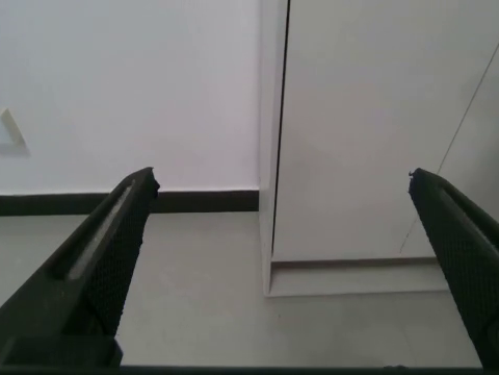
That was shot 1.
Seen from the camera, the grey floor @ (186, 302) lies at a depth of 61.9 centimeters.
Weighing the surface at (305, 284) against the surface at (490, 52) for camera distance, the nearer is the surface at (490, 52).
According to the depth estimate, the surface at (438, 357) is 55.8 centimeters from the camera.
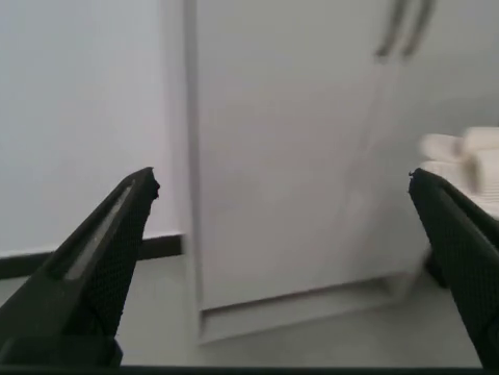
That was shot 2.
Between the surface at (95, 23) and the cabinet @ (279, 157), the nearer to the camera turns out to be the cabinet @ (279, 157).
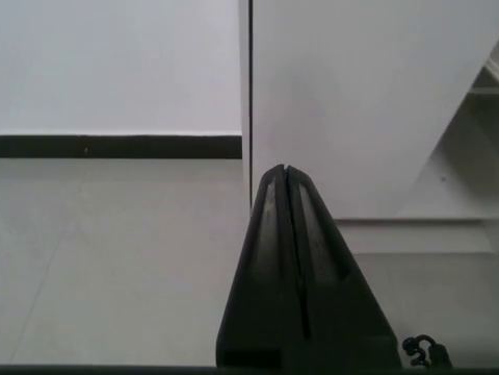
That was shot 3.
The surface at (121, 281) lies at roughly 54.2 centimeters from the camera.
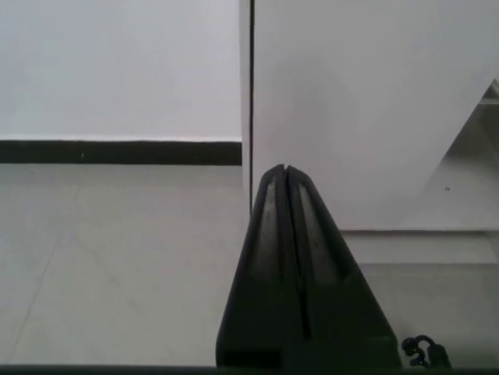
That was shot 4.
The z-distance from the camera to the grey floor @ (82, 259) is 56.5 centimeters.
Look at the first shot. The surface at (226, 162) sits 69.5 centimeters from the camera.
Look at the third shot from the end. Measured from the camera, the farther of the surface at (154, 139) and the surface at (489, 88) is the surface at (154, 139).
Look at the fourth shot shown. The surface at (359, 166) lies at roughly 37.3 centimeters from the camera.
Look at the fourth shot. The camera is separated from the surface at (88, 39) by 50.1 centimeters.
